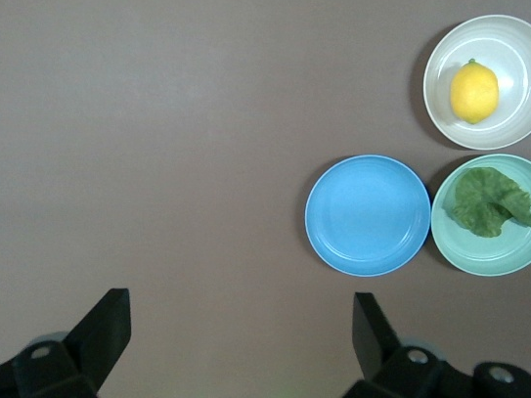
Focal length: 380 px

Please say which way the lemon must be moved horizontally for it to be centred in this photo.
left
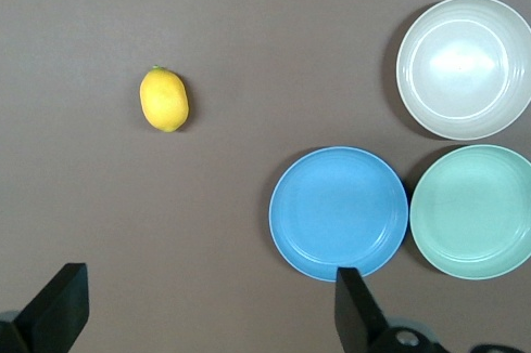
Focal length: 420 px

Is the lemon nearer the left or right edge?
left
